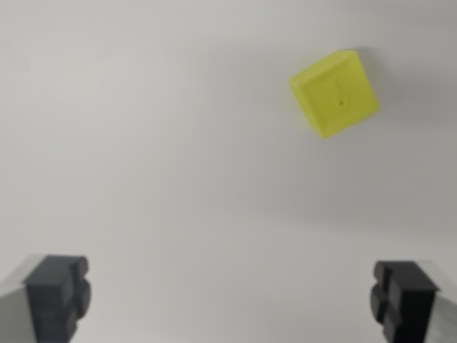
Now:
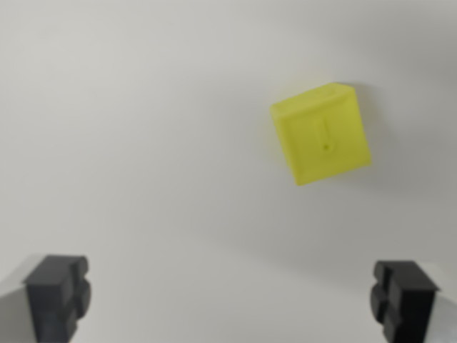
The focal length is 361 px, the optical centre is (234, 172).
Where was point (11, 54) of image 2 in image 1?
[75, 76]
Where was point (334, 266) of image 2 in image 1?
[365, 207]
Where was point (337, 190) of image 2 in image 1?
[356, 140]
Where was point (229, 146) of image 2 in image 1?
[260, 120]
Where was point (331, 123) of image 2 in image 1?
[342, 82]
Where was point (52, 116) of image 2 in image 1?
[114, 121]
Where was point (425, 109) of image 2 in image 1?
[420, 58]
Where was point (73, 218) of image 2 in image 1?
[143, 201]
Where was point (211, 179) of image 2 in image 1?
[249, 150]
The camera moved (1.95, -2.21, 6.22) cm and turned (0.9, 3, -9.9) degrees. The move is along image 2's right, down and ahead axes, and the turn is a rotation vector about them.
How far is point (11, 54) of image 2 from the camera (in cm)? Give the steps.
In image 1: (75, 76)
Lens distortion: small
Without the rotation = (75, 76) rotated by (-0.9, -3, 9.9) degrees = (72, 52)
Parallax in x = 72 - 11 = 61 px
Pixels from centre = 72 - 234 = -162 px
Depth = (focal length × move right - pixels from centre × move ahead) / parallax = (361 × 1.95 - (-162) × 6.22) / 61 = (703.95 - (-1007.64)) / 61 = 1711.59 / 61 = 28.1 cm
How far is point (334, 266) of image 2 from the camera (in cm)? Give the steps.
In image 1: (365, 207)
Lens distortion: small
Without the rotation = (365, 207) rotated by (-0.9, -3, 9.9) degrees = (336, 232)
Parallax in y = 232 - 266 = -34 px
Pixels from centre = 232 - 172 = 60 px
Depth = (focal length × move down - pixels from centre × move ahead) / parallax = (361 × (-2.21) - 60 × 6.22) / (-34) = (-797.81 - 373.2) / (-34) = -1171.01 / (-34) = 34.4 cm
